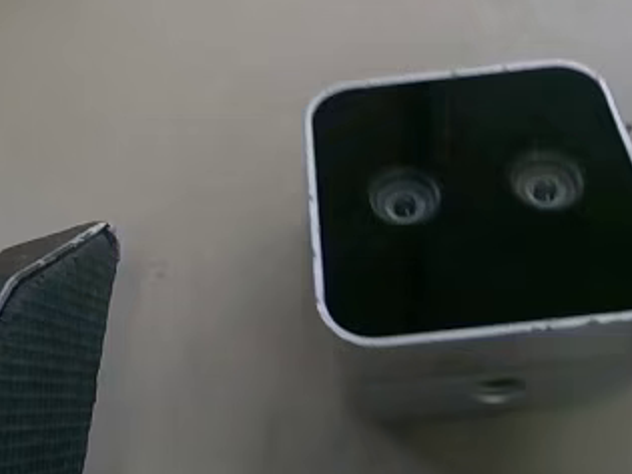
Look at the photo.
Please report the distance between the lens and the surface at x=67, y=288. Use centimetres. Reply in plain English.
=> The estimated depth of the surface at x=67, y=288 from the camera is 8.7 centimetres.
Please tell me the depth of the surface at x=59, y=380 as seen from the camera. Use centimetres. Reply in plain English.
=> In this image, the depth of the surface at x=59, y=380 is roughly 8.3 centimetres.
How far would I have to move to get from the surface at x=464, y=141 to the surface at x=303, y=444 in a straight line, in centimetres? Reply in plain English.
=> The distance from the surface at x=464, y=141 to the surface at x=303, y=444 is 4.4 centimetres.
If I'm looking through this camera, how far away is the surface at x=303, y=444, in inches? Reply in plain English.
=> The range from the camera to the surface at x=303, y=444 is 4.0 inches.
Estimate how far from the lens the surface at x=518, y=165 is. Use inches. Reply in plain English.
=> The surface at x=518, y=165 lies at roughly 4.0 inches from the camera.
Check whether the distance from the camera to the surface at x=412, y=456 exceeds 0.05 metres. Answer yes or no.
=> Yes
